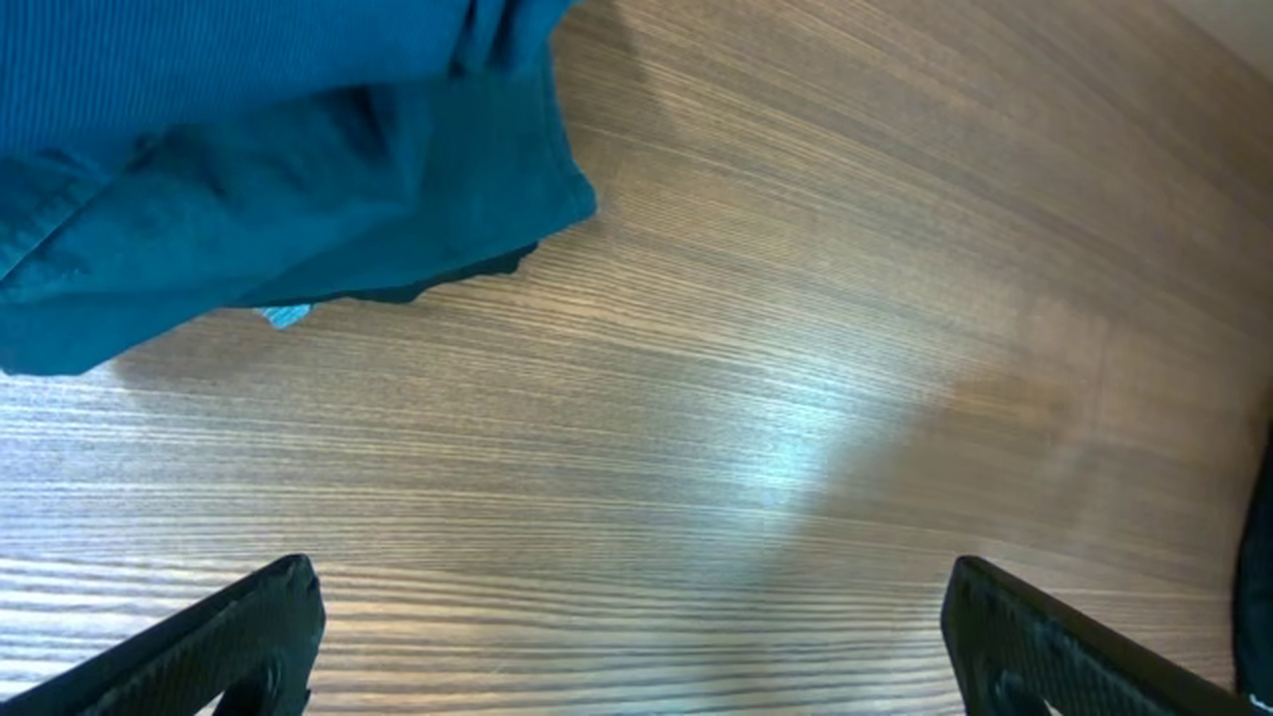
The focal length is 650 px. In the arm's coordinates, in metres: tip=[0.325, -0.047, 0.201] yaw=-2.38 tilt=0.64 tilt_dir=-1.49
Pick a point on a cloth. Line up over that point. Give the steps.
Cloth: pixel (361, 191)
Going straight down, the gripper lands at: (432, 444)
Offset right in the picture ≈ -0.035 m
Offset up in the picture ≈ 0.085 m
Picture right, in the arm's axes = (cos(yaw), sin(yaw)) = (cos(-2.38), sin(-2.38)) = (-0.724, -0.690)
Picture up, in the arm's axes = (-sin(yaw), cos(yaw)) = (0.690, -0.724)
Move = offset right × picture right + offset up × picture up = -0.035 × (-0.724, -0.690) + 0.085 × (0.690, -0.724) = (0.084, -0.037) m
Goal = tip + move = (0.325, -0.047) + (0.084, -0.037) = (0.409, -0.084) m
Length of the move = √(0.084² + (-0.037)²) = 0.092 m
Lined up before the move (within 0.02 m)? 0.092 ≥ 0.02, so no
